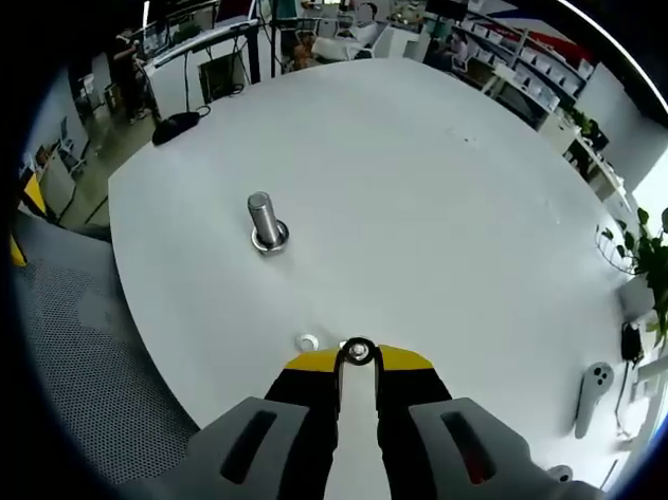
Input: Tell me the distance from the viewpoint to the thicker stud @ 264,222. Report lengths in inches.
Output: Roughly 6.9in.
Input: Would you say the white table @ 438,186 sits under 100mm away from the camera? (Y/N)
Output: N.
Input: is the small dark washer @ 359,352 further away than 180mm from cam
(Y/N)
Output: N.
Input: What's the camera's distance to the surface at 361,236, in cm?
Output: Roughly 22.9cm.
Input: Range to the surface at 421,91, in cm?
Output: Roughly 46.6cm.
